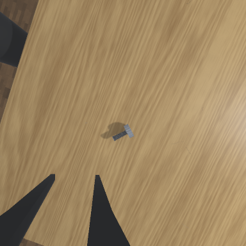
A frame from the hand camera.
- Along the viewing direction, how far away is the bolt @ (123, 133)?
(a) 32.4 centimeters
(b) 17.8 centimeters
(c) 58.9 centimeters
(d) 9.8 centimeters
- a
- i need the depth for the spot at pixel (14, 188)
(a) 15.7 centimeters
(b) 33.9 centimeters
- b
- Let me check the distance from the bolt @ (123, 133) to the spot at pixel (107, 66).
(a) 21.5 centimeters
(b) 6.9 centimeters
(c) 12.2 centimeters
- c
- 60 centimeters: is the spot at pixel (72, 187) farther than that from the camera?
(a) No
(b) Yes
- a
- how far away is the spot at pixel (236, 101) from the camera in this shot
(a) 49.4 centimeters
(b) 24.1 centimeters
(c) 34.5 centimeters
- c
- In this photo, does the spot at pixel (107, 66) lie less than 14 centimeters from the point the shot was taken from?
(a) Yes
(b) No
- b
